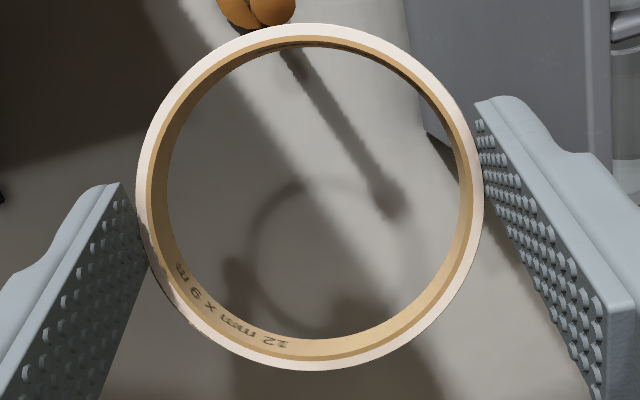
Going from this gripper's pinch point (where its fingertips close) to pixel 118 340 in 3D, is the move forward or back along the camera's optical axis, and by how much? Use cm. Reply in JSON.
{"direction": "back", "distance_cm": 2.3}

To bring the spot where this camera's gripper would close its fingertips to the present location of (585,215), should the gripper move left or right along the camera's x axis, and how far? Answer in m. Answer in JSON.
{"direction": "right", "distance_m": 0.044}

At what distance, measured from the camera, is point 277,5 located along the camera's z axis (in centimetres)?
21.2

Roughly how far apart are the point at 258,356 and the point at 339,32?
0.080 m

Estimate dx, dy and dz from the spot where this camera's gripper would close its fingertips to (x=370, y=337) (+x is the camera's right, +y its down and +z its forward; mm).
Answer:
(17, 41, 2)

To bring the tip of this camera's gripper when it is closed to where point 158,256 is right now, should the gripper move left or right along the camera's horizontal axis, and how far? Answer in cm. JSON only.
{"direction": "left", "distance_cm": 3.5}

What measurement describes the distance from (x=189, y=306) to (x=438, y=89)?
0.079 metres

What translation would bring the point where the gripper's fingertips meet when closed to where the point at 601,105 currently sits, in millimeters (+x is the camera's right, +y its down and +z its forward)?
(86, -21, 25)

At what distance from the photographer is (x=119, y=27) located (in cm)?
26.3

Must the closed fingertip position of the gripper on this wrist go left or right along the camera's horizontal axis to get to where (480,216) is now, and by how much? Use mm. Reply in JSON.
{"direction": "right", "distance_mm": 42}

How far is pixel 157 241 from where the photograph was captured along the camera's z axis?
5.68 inches

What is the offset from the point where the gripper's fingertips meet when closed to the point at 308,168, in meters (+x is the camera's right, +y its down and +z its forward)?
(-0.002, -0.011, 0.165)

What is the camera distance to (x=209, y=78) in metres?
0.141

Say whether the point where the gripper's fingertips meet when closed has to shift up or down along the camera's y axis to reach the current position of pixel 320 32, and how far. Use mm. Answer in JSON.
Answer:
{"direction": "up", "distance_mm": 32}

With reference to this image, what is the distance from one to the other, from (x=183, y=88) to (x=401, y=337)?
79 mm

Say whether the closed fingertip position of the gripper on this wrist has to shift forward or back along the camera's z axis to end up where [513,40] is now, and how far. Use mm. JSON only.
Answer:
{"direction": "forward", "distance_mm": 53}

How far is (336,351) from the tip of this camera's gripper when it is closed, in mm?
44

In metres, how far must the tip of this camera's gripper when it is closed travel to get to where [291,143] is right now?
0.159

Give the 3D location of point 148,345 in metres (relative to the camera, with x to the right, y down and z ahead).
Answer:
(-0.095, 0.081, 0.328)

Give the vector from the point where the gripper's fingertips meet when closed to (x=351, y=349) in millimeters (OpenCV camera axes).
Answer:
(12, 43, -1)
